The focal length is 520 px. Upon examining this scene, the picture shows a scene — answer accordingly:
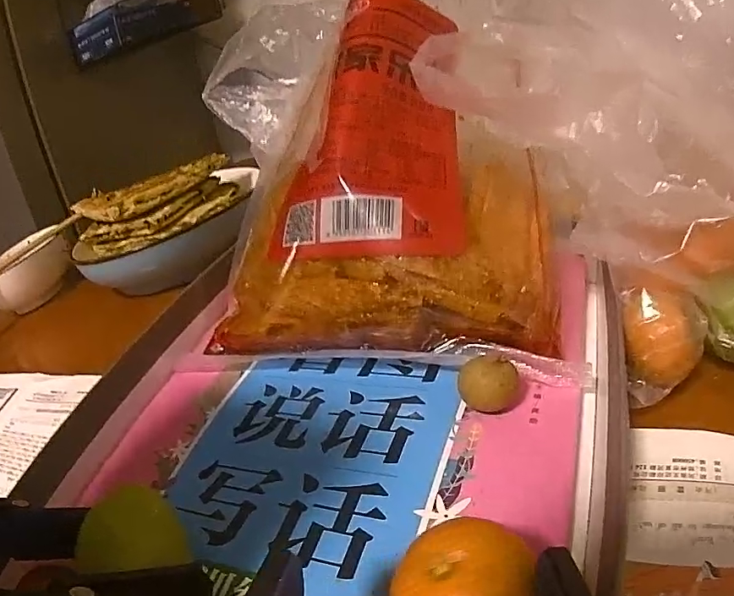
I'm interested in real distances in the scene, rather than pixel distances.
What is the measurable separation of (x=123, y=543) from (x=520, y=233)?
20.4 cm

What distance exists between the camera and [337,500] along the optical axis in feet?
0.575

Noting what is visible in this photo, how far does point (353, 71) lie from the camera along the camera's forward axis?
0.247m

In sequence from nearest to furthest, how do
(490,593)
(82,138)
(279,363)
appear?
(490,593) < (279,363) < (82,138)

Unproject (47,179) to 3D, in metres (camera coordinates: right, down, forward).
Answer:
(-0.594, -0.257, 0.831)

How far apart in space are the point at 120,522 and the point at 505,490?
132 mm

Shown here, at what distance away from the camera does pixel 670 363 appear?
188mm

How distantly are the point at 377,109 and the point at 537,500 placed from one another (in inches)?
7.45

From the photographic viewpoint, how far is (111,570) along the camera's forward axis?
0.130 m

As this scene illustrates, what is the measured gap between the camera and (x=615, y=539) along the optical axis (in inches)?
4.50

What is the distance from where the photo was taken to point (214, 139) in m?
1.312

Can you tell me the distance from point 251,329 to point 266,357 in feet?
0.055

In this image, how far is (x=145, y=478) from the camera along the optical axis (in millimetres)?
207

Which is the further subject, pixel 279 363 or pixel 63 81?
pixel 63 81

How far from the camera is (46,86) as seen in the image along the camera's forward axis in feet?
2.600

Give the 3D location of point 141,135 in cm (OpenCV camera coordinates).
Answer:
(-50.6, -39.1, 106.6)

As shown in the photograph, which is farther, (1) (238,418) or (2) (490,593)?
(1) (238,418)

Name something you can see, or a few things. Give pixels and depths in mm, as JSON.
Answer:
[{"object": "orange", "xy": [466, 594], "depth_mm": 103}, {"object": "tabletop", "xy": [706, 400], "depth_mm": 190}]
